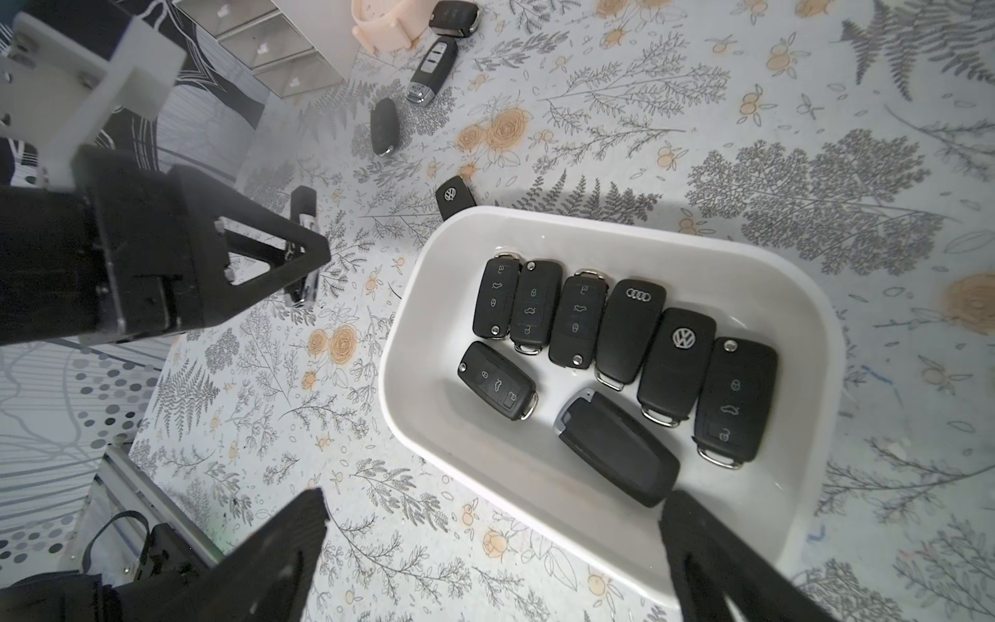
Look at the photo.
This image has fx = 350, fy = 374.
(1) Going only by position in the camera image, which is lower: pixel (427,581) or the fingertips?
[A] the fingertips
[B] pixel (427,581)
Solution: [B] pixel (427,581)
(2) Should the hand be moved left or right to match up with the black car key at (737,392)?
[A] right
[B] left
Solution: [A] right
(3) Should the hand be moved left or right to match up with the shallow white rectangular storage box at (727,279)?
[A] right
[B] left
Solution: [A] right
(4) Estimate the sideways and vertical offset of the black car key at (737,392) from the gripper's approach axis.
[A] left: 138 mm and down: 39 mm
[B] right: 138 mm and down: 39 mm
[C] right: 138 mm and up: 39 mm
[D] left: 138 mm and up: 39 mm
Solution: [B] right: 138 mm and down: 39 mm
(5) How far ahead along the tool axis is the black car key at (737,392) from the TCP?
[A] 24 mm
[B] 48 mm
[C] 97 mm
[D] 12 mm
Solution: [C] 97 mm
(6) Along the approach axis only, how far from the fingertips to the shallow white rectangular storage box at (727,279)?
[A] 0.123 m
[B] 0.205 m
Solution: [A] 0.123 m
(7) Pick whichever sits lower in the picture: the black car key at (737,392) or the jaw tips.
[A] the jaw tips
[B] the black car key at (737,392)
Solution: [A] the jaw tips
